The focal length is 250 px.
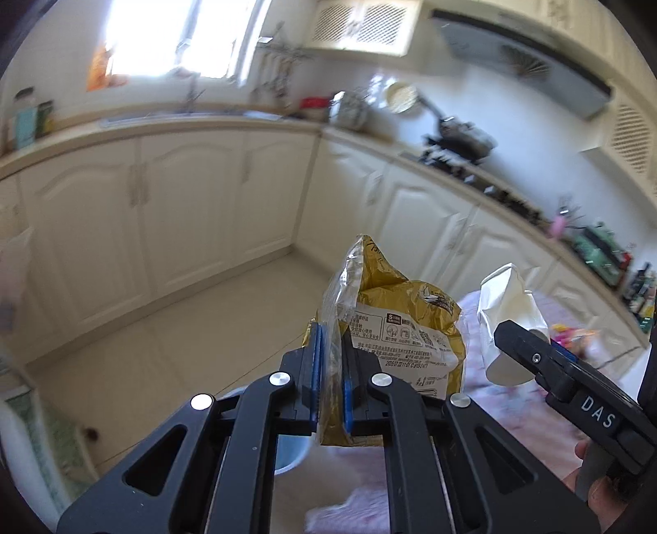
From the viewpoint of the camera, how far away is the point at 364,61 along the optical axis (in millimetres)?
1304

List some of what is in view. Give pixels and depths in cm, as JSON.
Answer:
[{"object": "yellow snack bag", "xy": [405, 328], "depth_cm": 14.7}]

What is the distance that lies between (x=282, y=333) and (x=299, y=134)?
35.94 inches

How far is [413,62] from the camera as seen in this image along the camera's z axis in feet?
3.483

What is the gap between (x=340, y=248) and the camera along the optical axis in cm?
133.5

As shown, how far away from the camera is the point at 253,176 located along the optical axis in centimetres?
100.7

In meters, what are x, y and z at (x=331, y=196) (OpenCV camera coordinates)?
(0.016, -0.357, 1.255)

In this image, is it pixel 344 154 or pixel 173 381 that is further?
pixel 344 154

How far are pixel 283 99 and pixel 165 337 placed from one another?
5.234 feet

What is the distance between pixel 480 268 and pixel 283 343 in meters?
0.887

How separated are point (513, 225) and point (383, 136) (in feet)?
3.558

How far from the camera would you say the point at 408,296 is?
17.1 centimetres

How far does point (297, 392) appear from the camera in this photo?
7.5 cm

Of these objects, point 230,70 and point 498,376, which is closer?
point 498,376

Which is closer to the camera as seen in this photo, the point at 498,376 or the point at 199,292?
the point at 498,376

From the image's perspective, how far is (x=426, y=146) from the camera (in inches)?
40.40

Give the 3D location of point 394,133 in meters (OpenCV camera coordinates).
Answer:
(0.431, -0.875, 1.460)

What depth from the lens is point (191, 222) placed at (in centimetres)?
87.9
